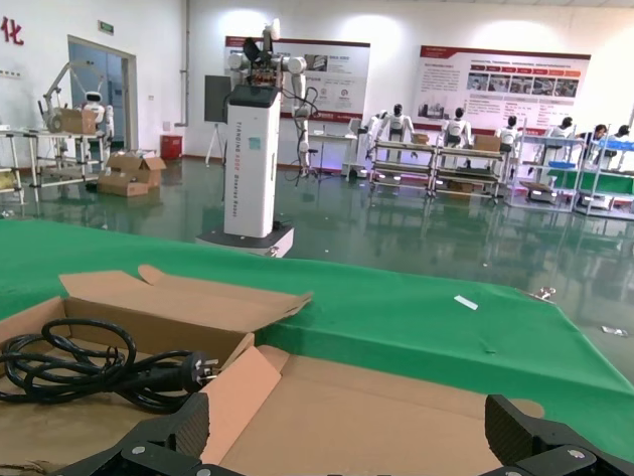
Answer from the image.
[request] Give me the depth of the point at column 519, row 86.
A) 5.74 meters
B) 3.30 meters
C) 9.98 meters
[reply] A
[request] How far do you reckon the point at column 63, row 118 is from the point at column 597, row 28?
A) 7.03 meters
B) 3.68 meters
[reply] A
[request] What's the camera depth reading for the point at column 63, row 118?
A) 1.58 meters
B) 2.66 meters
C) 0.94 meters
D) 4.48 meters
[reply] D
